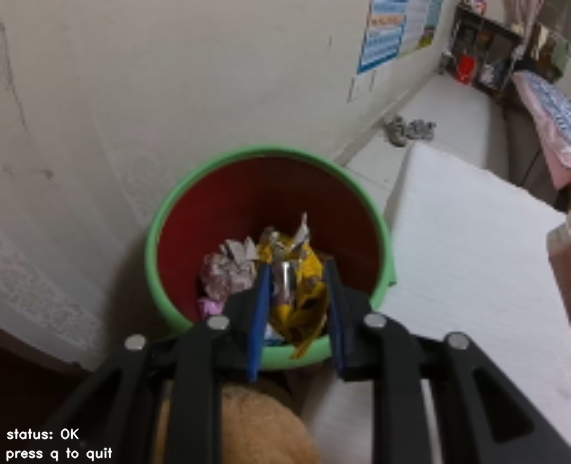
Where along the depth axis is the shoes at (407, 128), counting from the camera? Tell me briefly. 1144 mm, roughly.
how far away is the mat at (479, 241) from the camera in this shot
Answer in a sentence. It's roughly 294 mm from the lens.
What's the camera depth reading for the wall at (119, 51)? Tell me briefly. Somewhere near 211 mm.
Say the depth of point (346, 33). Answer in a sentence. That's 530 mm.
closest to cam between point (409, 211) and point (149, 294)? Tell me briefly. Going with point (409, 211).
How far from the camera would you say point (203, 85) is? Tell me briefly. Somewhere near 340 mm.
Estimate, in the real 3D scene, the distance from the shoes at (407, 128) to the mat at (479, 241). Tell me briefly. ~1037 mm
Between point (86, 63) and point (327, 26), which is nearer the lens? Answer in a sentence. Point (86, 63) is closest.
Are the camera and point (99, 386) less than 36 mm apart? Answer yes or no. no
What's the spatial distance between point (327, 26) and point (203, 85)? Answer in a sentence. They're about 329 mm apart.
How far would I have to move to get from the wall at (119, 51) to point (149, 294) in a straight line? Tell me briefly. roughly 439 mm
